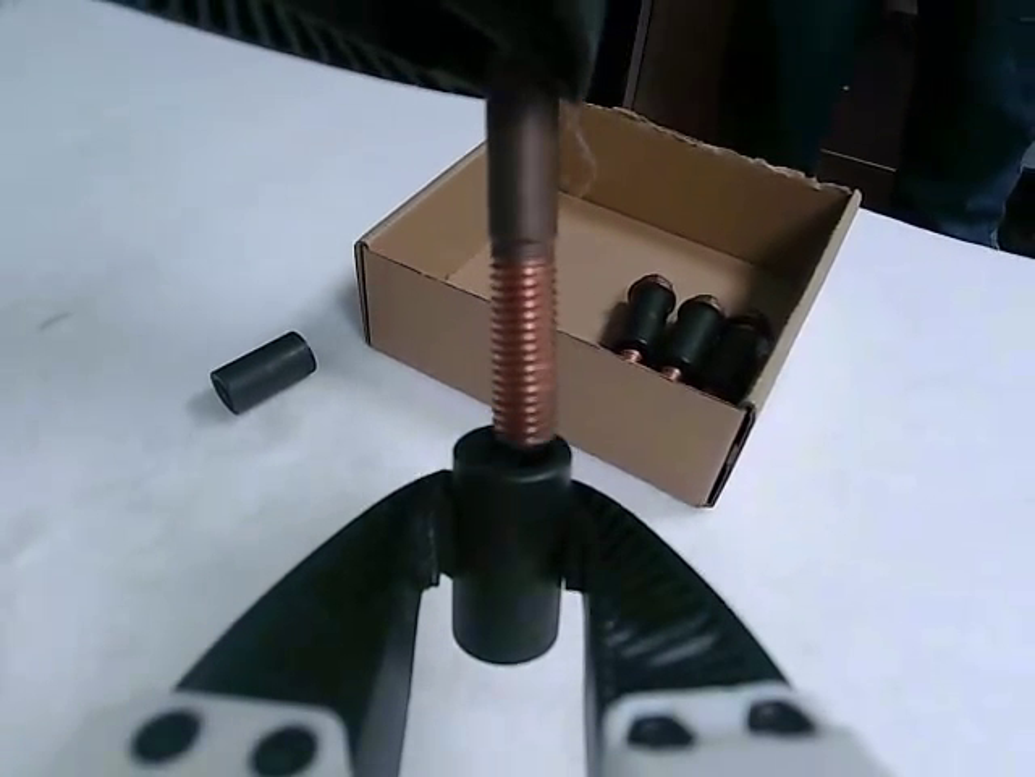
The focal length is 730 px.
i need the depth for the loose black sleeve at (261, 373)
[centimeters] 26.9 cm
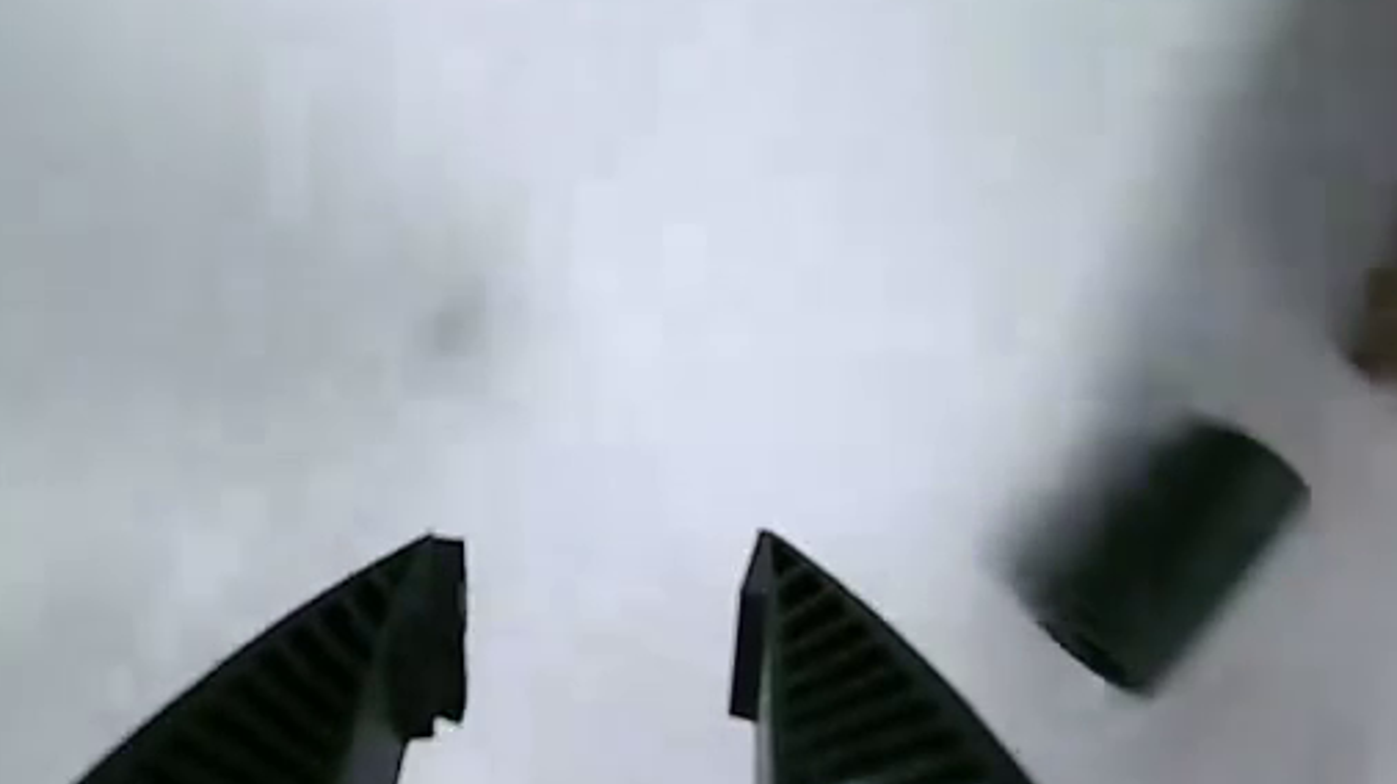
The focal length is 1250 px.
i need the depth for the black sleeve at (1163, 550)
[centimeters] 17.5 cm
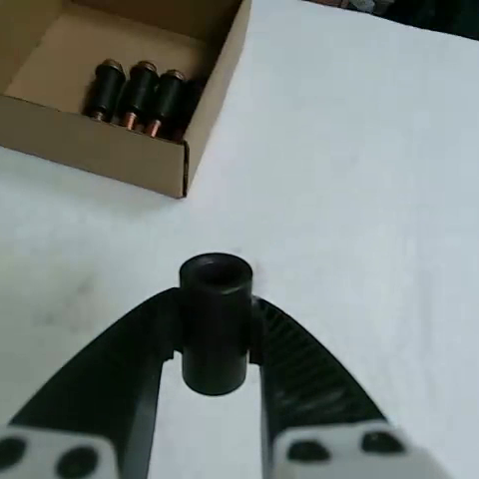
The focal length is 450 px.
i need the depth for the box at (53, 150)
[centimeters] 30.0 cm
